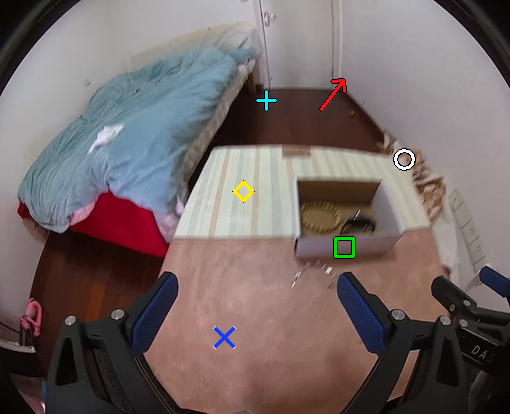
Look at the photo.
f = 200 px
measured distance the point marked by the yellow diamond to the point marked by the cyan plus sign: 185 centimeters.
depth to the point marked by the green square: 28 centimeters.
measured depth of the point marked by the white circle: 67 centimeters.
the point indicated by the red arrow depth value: 174 centimeters.
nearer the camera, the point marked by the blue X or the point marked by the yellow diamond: The point marked by the blue X.
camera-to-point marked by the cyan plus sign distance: 184 centimeters.
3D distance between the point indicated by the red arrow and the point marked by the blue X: 257 centimeters.
